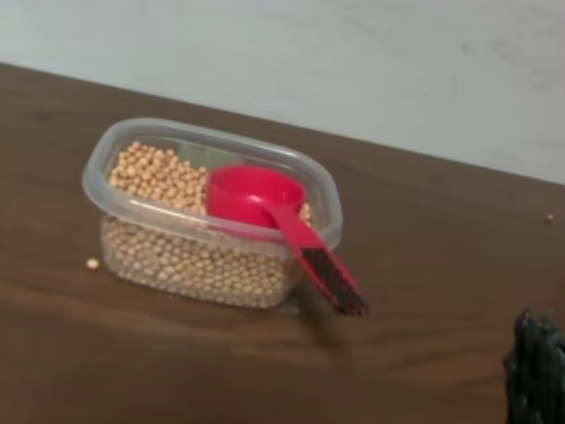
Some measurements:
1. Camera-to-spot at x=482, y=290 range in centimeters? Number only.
45.3
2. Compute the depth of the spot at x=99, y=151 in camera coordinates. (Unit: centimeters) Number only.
33.0
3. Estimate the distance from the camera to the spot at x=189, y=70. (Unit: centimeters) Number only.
59.1
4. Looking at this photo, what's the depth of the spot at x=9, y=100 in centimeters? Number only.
50.1
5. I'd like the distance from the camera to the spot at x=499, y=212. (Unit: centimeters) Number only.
58.0
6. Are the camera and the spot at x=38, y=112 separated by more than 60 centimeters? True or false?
false
